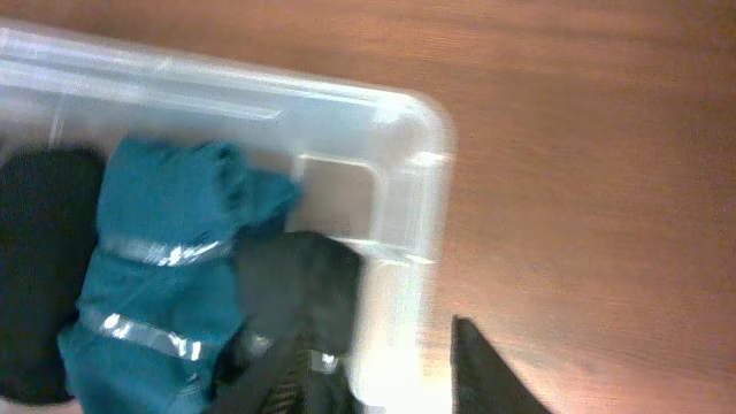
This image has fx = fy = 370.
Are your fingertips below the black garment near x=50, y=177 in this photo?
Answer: yes
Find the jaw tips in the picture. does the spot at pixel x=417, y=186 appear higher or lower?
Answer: higher
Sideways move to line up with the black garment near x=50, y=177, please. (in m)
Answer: 0.222 to the left
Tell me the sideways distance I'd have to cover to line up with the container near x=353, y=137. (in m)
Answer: 0.009 to the left
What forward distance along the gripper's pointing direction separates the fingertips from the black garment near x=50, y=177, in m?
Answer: 0.170
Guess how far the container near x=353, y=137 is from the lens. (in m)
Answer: 0.269
